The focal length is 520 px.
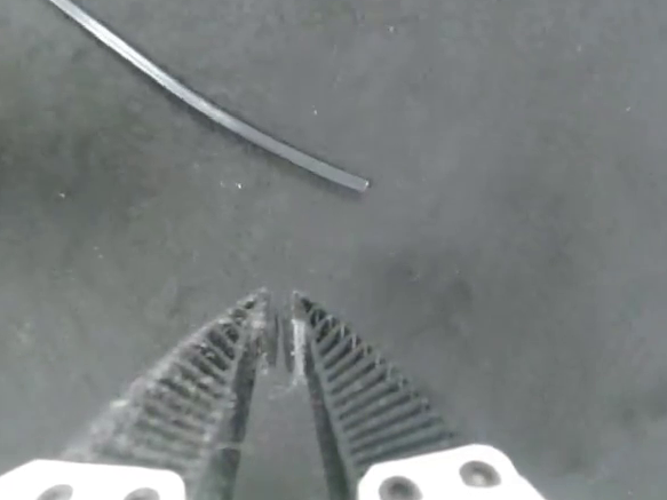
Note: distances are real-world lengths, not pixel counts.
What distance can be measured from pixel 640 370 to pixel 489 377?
74mm

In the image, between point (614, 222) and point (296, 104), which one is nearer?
point (296, 104)

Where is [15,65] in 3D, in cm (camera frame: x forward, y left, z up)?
(16.5, 10.3, 5.9)

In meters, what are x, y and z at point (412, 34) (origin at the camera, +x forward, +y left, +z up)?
(0.194, -0.030, 0.081)

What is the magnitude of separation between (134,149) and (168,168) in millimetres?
13

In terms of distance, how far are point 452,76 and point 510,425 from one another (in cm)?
14.6

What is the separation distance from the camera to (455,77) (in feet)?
0.66

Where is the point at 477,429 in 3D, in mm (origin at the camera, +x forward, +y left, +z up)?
(222, -60, -75)

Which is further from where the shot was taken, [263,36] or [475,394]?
[475,394]

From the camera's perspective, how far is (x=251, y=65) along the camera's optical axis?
0.597ft

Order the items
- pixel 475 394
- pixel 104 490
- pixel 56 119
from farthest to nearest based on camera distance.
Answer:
pixel 475 394
pixel 56 119
pixel 104 490

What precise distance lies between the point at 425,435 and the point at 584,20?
0.634ft

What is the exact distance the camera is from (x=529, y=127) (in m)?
0.21

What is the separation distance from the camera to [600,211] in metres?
0.22

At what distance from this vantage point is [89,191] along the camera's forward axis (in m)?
0.17

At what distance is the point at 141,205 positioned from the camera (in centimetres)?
17.9

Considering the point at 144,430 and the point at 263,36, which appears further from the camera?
the point at 263,36

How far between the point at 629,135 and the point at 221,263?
0.18 m

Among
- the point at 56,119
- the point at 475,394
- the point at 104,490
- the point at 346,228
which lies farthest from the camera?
the point at 475,394

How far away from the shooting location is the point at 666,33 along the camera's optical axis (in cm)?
21.9

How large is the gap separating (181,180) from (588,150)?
16.4 cm

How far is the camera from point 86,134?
0.565ft

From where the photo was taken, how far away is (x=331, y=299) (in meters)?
0.20
